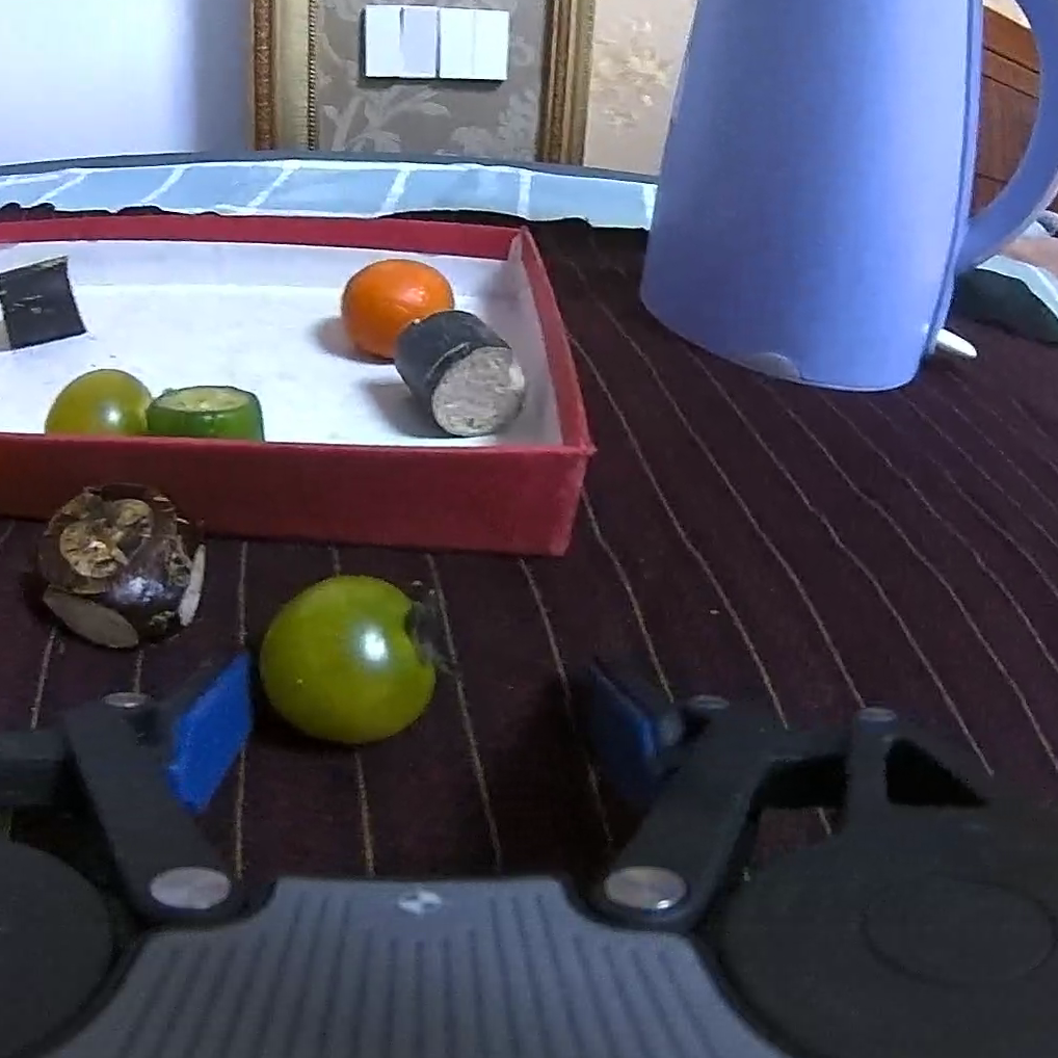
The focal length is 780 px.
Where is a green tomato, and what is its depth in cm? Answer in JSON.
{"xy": [350, 671], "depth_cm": 13.7}
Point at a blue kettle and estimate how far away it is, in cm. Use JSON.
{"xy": [838, 129], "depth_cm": 25.0}
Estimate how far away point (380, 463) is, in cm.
18.2
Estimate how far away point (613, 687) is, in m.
0.119
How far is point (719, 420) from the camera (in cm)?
26.7
